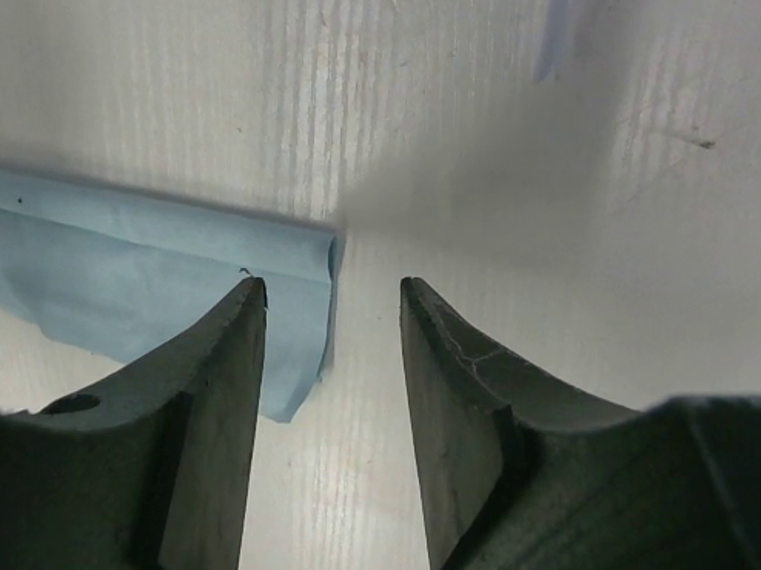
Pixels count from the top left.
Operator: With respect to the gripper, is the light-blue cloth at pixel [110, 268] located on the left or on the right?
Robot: left
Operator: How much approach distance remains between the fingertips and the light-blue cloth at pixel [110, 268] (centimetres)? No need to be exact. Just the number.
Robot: 4
